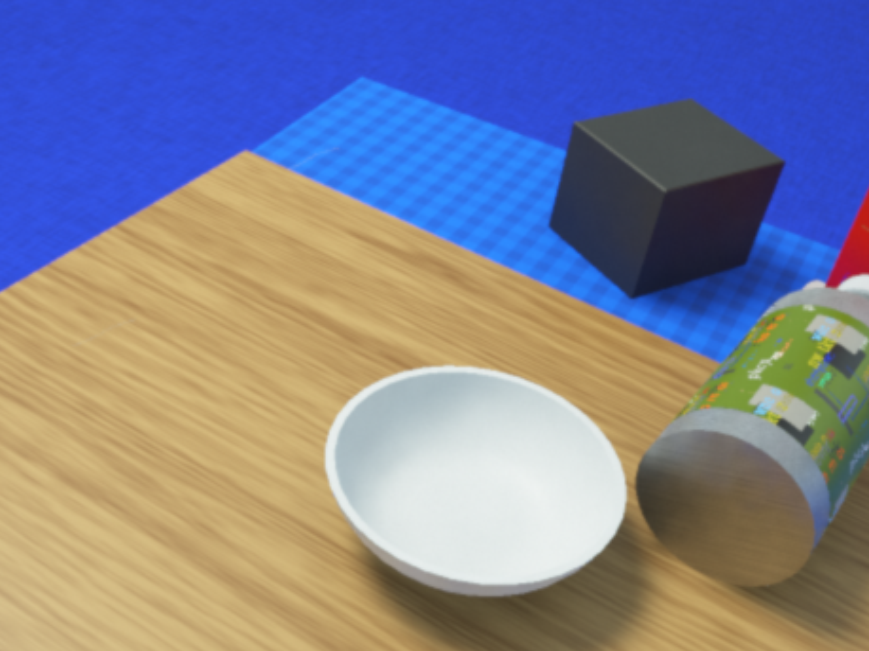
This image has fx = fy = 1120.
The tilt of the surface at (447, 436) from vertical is 49°.
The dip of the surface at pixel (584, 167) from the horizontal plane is 90°.
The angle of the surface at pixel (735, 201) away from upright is 0°.
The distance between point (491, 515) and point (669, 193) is 0.182 metres.
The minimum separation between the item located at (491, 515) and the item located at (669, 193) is 0.126 metres.
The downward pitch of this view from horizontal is 37°.
